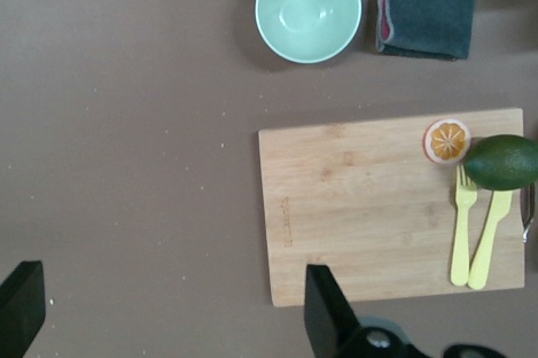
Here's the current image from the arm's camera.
The orange slice has a width of 5.7 cm.
The direct distance between the orange slice at pixel (x=446, y=137) and the wooden cutting board at pixel (x=357, y=202) works out to 13.7 cm.
